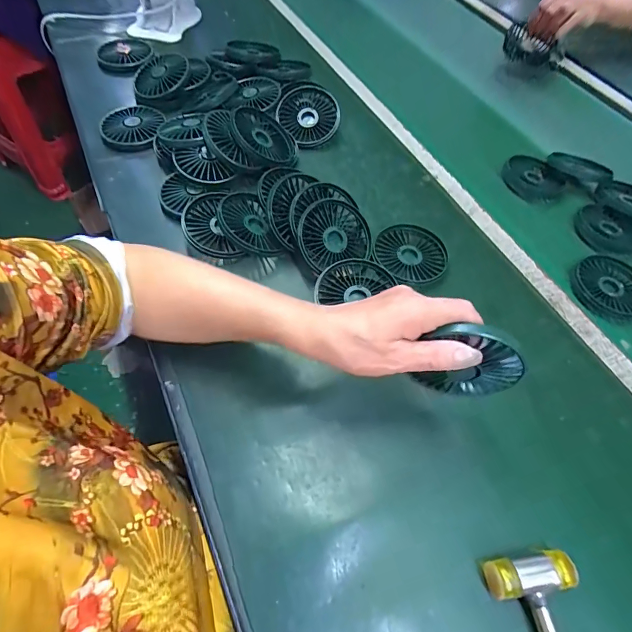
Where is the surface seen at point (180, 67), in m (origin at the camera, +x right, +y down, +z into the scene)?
(-0.197, -0.360, 0.557)

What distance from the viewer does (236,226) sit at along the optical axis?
42.9 centimetres

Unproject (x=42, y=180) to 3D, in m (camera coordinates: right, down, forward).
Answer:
(-0.871, -0.433, 1.226)

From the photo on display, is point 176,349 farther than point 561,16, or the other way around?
point 561,16

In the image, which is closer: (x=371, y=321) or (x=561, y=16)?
(x=371, y=321)

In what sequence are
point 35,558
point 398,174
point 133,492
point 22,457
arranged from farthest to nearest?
point 398,174
point 133,492
point 22,457
point 35,558

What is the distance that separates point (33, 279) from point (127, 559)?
0.175 m

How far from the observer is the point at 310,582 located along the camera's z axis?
0.283 meters

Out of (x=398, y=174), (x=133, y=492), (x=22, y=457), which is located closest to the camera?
(x=22, y=457)

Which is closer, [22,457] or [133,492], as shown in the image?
[22,457]

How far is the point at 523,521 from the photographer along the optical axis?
0.314 meters

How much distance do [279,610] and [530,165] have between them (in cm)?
62.0

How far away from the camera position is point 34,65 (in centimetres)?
100.4

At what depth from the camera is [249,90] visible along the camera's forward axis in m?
0.555

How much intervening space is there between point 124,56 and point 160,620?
2.324 ft

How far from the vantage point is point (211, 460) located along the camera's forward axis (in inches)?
12.95

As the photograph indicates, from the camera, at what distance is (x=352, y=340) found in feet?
0.876

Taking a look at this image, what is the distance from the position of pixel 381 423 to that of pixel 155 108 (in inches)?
20.17

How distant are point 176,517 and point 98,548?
6.0 centimetres

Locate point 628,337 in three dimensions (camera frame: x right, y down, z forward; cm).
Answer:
(34.4, 2.3, 42.4)

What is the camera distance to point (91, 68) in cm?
56.8

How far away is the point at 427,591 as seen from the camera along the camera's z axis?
28.5 centimetres

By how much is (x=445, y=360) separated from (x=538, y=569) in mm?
171
